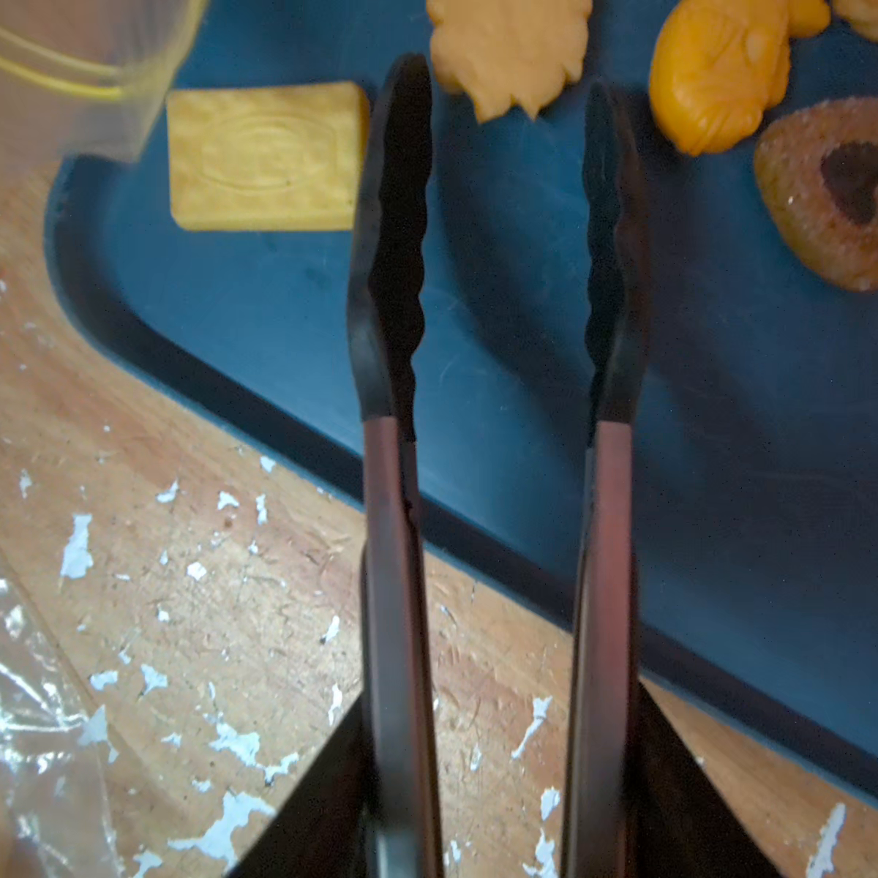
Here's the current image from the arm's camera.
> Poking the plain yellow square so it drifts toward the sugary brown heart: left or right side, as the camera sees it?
left
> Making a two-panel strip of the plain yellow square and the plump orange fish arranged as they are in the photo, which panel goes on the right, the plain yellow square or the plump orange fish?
the plump orange fish
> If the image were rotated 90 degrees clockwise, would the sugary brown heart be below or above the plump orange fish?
below
